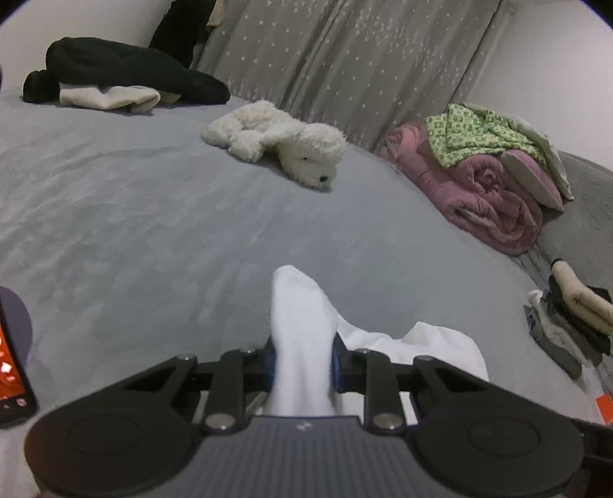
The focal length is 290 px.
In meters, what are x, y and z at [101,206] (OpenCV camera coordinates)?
(-0.194, -0.060, 0.221)

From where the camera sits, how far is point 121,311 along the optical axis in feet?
0.519

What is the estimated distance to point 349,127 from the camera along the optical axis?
217.0cm

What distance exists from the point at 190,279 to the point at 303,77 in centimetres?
227.3

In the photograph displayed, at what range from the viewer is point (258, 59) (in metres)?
1.833

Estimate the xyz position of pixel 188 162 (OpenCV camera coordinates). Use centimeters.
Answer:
(-17.1, -15.9, 38.0)

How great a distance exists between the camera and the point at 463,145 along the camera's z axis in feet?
2.941

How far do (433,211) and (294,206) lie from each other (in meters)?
0.661

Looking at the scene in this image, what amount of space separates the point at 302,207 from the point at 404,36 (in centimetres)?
234.3

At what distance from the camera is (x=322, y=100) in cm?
202.0

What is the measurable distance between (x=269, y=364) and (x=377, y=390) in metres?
0.043

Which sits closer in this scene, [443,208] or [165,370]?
[165,370]

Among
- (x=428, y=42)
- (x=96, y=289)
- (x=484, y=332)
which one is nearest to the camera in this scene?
(x=96, y=289)

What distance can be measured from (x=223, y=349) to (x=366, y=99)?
7.925 ft

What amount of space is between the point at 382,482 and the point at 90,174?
1.195 ft

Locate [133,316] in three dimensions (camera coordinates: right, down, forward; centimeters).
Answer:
(-11.0, 3.0, 16.0)

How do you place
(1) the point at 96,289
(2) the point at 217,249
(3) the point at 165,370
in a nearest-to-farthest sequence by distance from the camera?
(3) the point at 165,370, (1) the point at 96,289, (2) the point at 217,249

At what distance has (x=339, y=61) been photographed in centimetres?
182.5

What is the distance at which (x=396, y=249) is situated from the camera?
1.473 ft

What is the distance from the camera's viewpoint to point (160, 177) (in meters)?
0.308

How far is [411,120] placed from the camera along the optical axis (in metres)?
2.077

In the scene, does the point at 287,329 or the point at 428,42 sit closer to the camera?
the point at 287,329

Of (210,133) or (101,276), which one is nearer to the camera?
(101,276)
